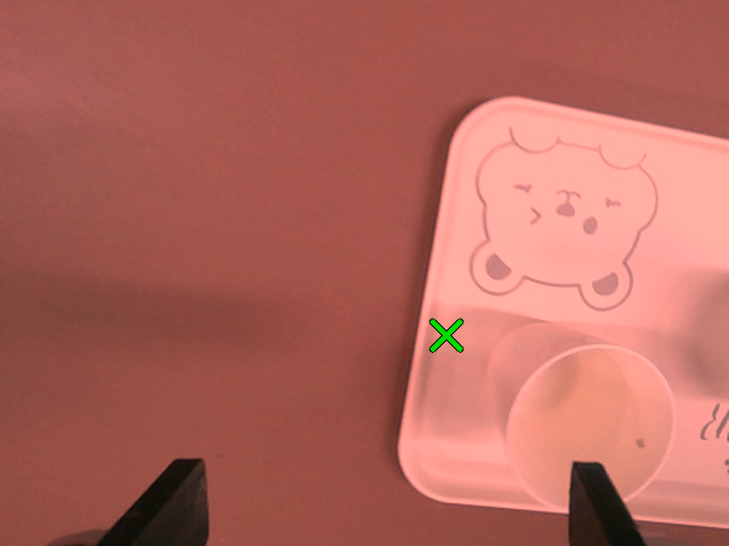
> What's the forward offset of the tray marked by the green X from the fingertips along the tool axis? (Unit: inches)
6.9
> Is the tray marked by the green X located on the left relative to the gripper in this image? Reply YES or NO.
NO.
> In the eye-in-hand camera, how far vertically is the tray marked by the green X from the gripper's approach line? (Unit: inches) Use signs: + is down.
-0.3
